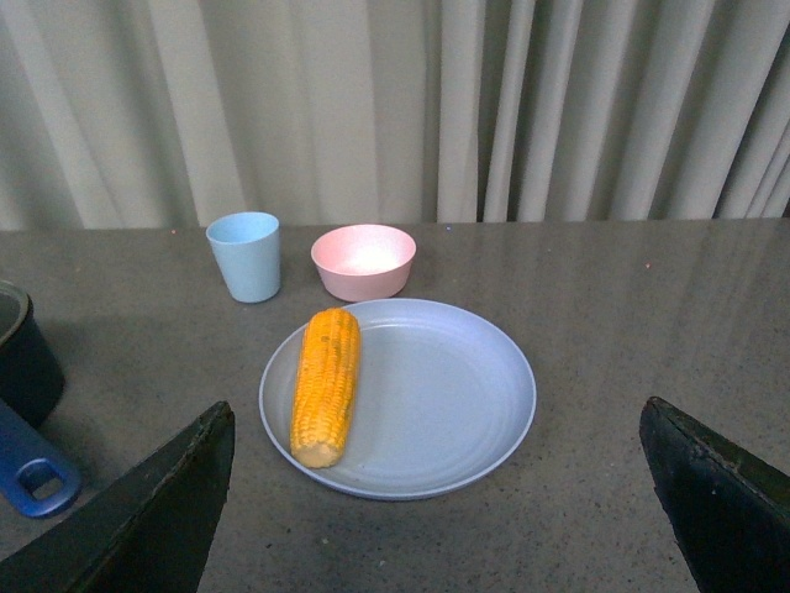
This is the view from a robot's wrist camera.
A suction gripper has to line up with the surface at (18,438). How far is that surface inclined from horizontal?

27°.

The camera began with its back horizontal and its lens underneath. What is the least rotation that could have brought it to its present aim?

57°.

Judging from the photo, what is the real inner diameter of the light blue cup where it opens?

7.2 centimetres.

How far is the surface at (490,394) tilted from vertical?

75°.

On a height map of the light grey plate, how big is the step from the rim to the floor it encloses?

2.3 centimetres.

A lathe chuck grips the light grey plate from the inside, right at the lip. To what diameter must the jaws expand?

21.3 centimetres.

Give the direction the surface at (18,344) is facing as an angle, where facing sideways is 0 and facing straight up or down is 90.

5°.

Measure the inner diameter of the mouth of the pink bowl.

11.2 centimetres.

